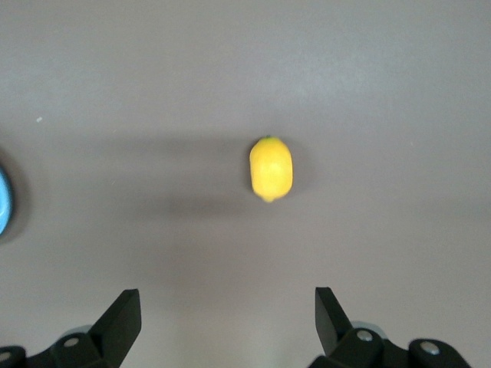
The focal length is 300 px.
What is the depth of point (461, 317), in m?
0.50
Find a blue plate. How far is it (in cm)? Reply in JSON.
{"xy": [5, 191], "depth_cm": 46.5}
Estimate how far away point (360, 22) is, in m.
0.39
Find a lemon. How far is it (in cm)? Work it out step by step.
Location: (270, 157)
Opposite edges: (268, 135), (274, 199)
Size in pixels = sqrt((274 - 268)^2 + (199 - 135)^2) = 64 px
Physical size: about 8.7 cm
Depth = focal length * physical size / size in pixels = 300 * 8.7 / 64 = 40.8 cm
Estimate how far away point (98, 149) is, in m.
0.46
